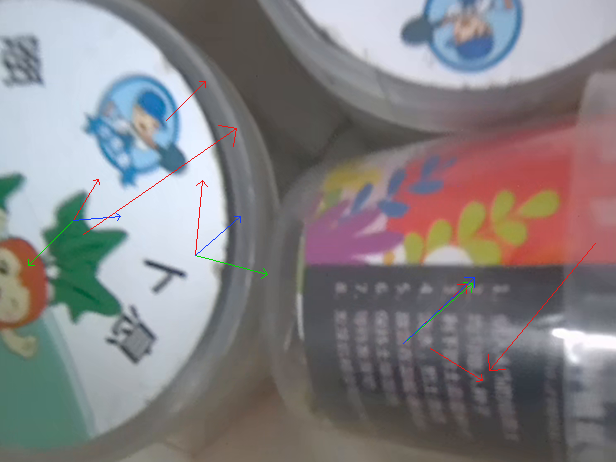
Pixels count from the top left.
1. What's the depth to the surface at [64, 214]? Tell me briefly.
11.0cm, roughly.
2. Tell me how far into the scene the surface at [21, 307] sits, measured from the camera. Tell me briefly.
About 11.2cm from the camera.
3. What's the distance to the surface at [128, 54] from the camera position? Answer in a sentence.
The surface at [128, 54] sits about 10.7cm away.
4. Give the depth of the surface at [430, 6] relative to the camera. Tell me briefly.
9.8cm or so.
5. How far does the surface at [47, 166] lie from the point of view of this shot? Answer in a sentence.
Its depth is about 11.1cm.
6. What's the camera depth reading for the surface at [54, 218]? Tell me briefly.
Roughly 11.0cm from the viewpoint.
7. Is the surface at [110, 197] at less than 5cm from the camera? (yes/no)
no
